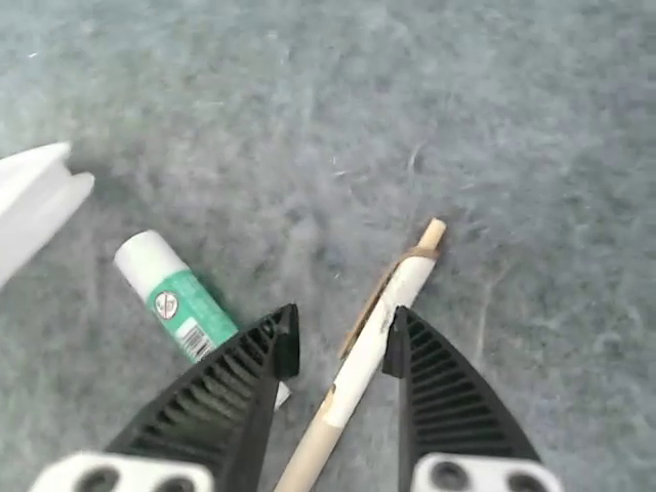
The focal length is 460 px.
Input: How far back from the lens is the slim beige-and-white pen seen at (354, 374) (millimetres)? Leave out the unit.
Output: 156
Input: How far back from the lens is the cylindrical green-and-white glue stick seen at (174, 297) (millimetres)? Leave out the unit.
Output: 174
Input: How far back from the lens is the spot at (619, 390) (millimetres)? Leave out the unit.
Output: 145
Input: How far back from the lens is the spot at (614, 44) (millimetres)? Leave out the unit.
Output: 156
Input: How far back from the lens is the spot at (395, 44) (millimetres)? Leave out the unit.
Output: 176
